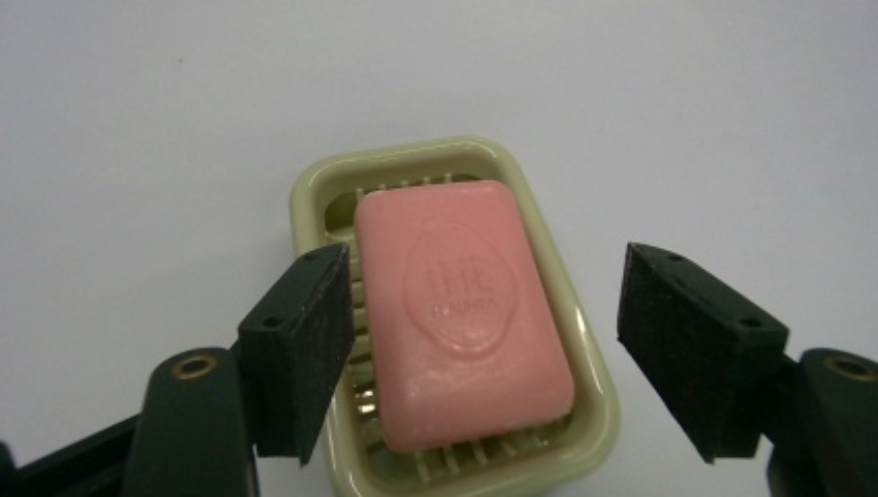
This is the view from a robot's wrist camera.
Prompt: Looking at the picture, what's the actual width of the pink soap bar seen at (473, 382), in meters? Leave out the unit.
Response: 0.052

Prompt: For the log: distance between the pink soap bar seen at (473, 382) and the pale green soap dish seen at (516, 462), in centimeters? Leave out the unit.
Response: 2.7

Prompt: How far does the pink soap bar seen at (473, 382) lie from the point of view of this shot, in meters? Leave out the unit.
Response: 0.119

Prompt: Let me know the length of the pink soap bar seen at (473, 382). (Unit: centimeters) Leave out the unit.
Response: 7.8

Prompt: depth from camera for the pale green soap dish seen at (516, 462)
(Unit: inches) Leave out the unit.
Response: 4.8

